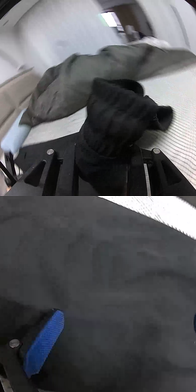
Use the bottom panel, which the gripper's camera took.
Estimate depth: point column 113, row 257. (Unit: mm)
Around 186mm
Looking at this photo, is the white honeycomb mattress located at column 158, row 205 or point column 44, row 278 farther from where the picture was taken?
The white honeycomb mattress located at column 158, row 205
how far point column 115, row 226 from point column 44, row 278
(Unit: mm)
Around 125mm
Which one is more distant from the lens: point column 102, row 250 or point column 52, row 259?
Point column 102, row 250
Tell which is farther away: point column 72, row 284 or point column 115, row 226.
Point column 115, row 226
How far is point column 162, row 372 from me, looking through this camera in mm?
Around 139mm
